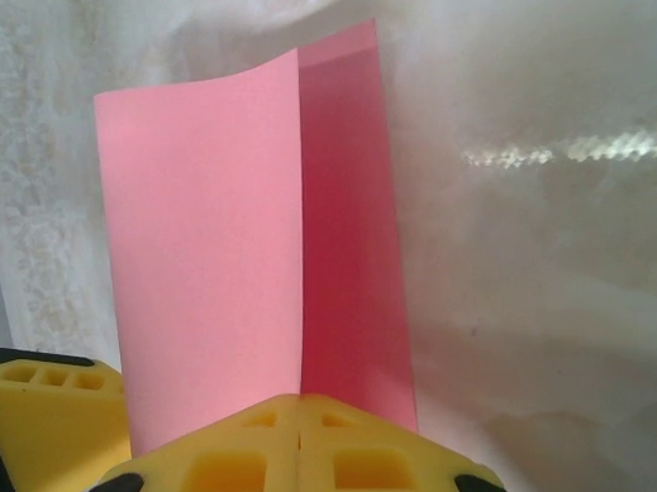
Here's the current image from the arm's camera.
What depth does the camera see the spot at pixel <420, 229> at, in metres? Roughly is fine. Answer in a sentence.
The estimated depth of the spot at pixel <420, 229> from the camera is 0.09 m.
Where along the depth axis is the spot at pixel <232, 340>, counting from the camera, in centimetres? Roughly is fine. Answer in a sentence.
The estimated depth of the spot at pixel <232, 340> from the camera is 13 cm.
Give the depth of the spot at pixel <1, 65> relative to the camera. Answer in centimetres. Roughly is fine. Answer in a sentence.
Relative to the camera, the spot at pixel <1, 65> sits at a depth of 33 cm.
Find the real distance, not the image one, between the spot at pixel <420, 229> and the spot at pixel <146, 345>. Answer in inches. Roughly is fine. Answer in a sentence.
The vector from the spot at pixel <420, 229> to the spot at pixel <146, 345> has a length of 4 in.
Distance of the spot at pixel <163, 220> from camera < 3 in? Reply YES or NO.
NO
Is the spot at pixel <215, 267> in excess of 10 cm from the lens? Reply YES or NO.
YES
